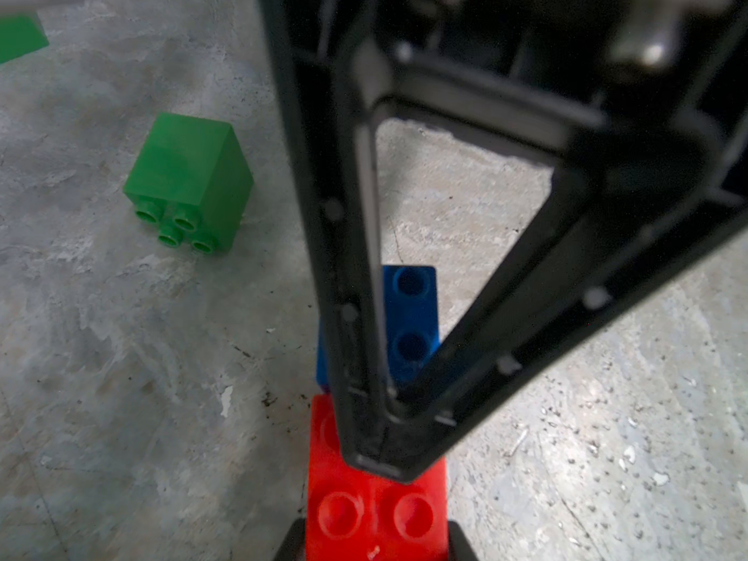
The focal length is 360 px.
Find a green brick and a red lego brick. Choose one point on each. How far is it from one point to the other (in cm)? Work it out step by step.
Green brick: at (189, 183), depth ≈ 14.2 cm
Red lego brick: at (376, 523), depth ≈ 8.0 cm
Gap in the image plane ≈ 11.8 cm
Depth gap = 14.2 − 8.0 = 6.2 cm
Total distance = √(gap in the image plane² + depth gap²) = √(11.8² + 6.2²) = 13.3 cm
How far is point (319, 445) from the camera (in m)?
0.08
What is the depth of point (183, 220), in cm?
14.7
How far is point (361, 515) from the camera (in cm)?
7.8
